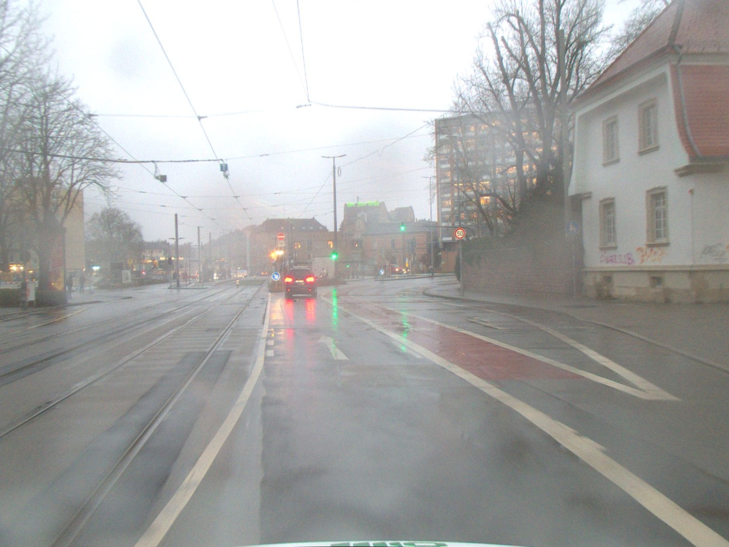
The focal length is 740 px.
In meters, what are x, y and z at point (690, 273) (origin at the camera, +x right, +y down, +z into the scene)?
(10.67, -0.01, 24.33)

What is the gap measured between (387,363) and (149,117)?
22094 millimetres

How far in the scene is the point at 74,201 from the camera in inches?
1686

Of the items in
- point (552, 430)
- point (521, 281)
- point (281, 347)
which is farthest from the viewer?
point (281, 347)

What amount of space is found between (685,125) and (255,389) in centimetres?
1968

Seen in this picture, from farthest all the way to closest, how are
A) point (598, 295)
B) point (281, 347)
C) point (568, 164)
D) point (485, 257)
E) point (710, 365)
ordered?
point (281, 347) → point (485, 257) → point (568, 164) → point (598, 295) → point (710, 365)

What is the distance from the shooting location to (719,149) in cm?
2371

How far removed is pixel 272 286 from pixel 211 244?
2352 cm

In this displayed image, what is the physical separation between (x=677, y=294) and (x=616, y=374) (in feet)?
51.4

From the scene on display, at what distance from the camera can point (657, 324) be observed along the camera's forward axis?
1861 cm

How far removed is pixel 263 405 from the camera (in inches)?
326

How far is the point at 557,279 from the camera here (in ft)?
107

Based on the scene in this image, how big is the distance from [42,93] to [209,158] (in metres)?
6.94

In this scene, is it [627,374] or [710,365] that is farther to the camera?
[710,365]

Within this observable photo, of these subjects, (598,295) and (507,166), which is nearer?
(598,295)

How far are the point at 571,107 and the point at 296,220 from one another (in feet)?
102

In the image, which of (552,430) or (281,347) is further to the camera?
(281,347)

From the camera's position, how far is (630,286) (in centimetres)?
2843

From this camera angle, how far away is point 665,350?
14254 millimetres

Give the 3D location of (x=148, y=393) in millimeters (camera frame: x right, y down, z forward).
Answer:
(-2736, 1445, 9284)

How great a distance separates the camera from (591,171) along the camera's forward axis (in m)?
31.7

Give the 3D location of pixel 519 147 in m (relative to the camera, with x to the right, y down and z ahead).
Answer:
(9.42, -7.28, 44.99)

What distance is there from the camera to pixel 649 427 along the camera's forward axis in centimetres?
737
